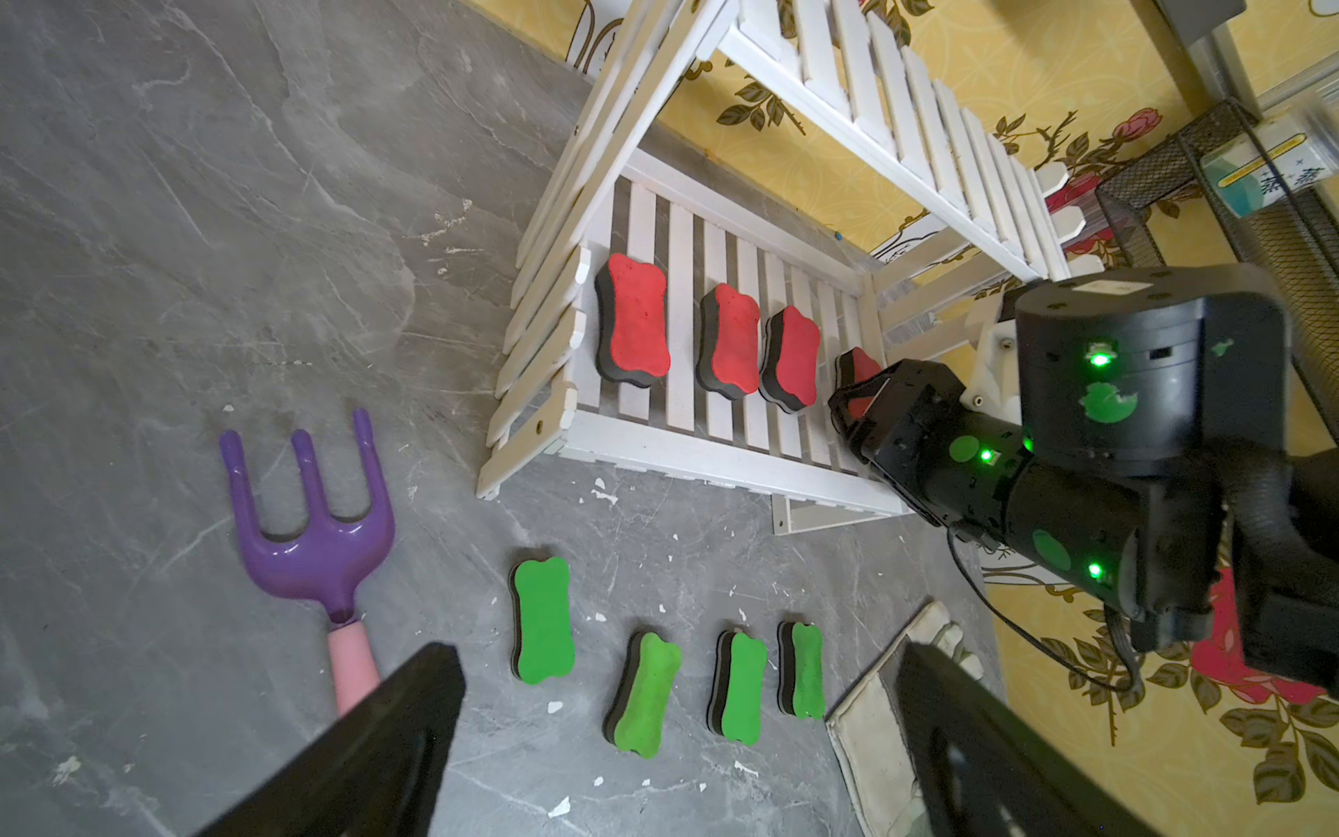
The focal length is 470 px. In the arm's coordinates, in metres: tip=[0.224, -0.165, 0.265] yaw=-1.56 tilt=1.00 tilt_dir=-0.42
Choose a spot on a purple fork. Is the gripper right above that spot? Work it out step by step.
Purple fork: at (318, 565)
Spot straight below the gripper: (449, 635)
Error right in the image ≈ -0.077 m
Error up in the image ≈ 0.037 m
Image right, in the arm's axes = (cos(yaw), sin(yaw)) = (cos(-1.56), sin(-1.56)) = (0.011, -1.000)
Image up, in the arm's axes = (-sin(yaw), cos(yaw)) = (1.000, 0.011)
Move = error right × image right + error up × image up = -0.077 × (0.011, -1.000) + 0.037 × (1.000, 0.011) = (0.036, 0.077) m
Target = tip + move = (0.224, -0.165) + (0.036, 0.077) = (0.260, -0.088) m
Length of the move = √(0.036² + 0.077²) = 0.085 m
Lined up (within 0.02 m)? 0.085 ≥ 0.02, so no
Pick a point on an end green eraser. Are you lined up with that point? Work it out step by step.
End green eraser: at (802, 699)
Spot straight below the gripper: (449, 635)
Error right in the image ≈ 0.290 m
Error up in the image ≈ -0.052 m
Image right, in the arm's axes = (cos(yaw), sin(yaw)) = (cos(-1.56), sin(-1.56)) = (0.011, -1.000)
Image up, in the arm's axes = (-sin(yaw), cos(yaw)) = (1.000, 0.011)
Move = error right × image right + error up × image up = 0.290 × (0.011, -1.000) + (-0.052) × (1.000, 0.011) = (-0.049, -0.291) m
Target = tip + move = (0.224, -0.165) + (-0.049, -0.291) = (0.175, -0.456) m
Length of the move = √((-0.049)² + (-0.291)²) = 0.295 m
Lined up (within 0.02 m)? 0.295 ≥ 0.02, so no
